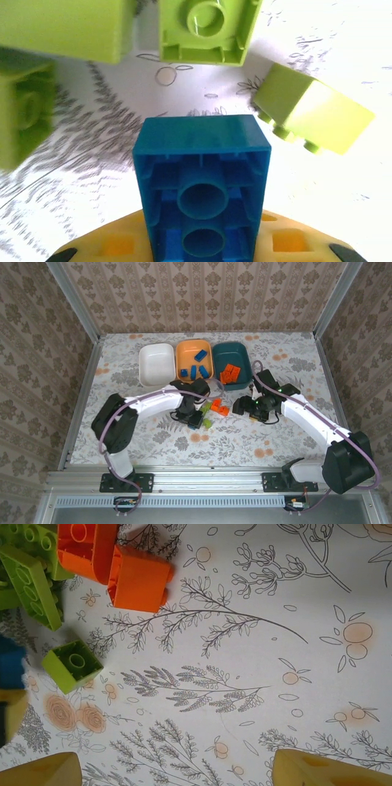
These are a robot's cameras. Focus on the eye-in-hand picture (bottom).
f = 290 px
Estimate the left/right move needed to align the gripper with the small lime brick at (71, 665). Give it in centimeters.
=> 7.7 to the left
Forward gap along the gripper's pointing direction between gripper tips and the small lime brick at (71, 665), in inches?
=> 4.9
